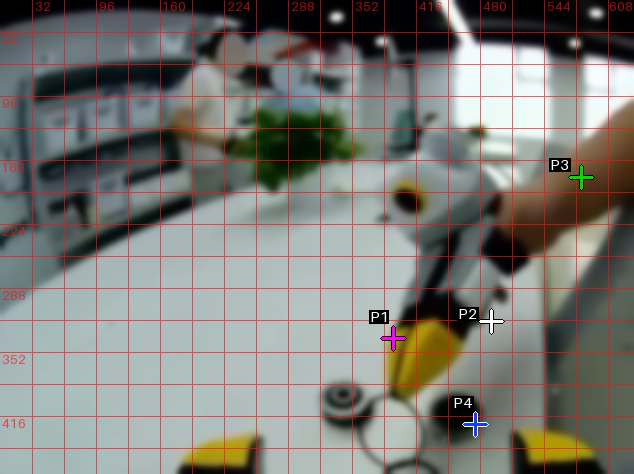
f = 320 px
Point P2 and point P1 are 19.9 cm apart.
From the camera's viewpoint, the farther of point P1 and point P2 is point P2.
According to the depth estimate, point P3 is 21.8 cm from the camera.
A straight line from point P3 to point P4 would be 23.6 cm long.
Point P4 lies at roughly 18.5 cm from the camera.
